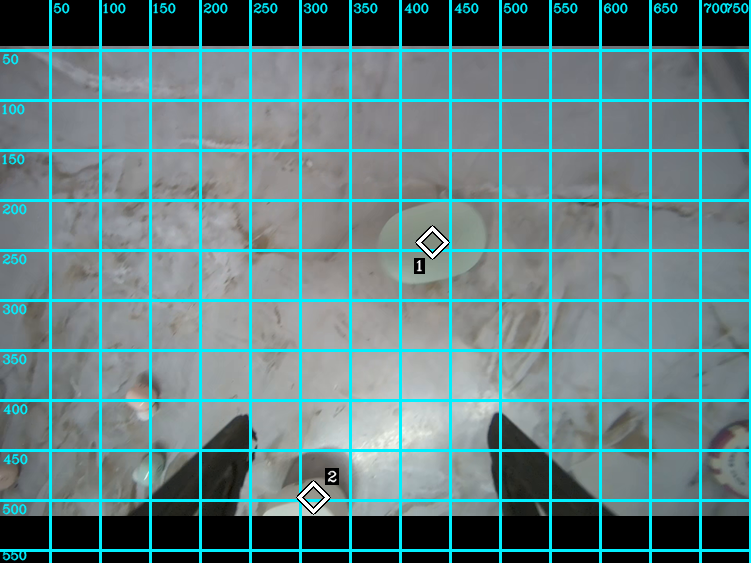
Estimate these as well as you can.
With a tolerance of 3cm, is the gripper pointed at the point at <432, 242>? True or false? false
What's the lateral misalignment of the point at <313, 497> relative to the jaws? Roughly 3.5cm to the left for the point at <313, 497>.
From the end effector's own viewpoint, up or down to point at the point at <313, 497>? Direction: down.
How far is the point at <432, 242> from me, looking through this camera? Depth: 14.6cm.
